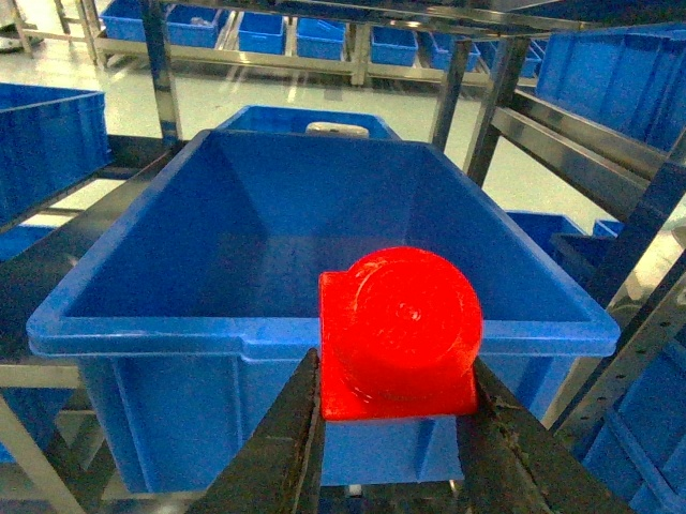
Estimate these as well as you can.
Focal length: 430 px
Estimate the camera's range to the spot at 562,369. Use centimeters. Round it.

28 cm

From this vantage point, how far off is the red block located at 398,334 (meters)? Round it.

0.07 m

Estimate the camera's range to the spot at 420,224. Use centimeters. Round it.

66 cm

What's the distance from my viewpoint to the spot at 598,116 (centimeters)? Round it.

84 cm

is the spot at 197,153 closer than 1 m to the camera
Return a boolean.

true

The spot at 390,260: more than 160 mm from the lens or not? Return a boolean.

false

